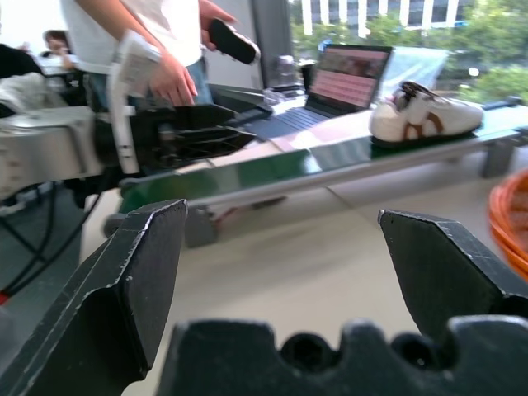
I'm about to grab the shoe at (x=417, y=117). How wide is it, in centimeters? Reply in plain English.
I'd put it at 7.5 cm.
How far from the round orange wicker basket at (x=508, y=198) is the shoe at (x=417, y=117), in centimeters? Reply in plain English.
Straight line: 15.4 cm.
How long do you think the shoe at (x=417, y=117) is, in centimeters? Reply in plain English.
15.5 cm end to end.
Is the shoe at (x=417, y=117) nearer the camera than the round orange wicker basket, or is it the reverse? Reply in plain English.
The round orange wicker basket, by the look of it.
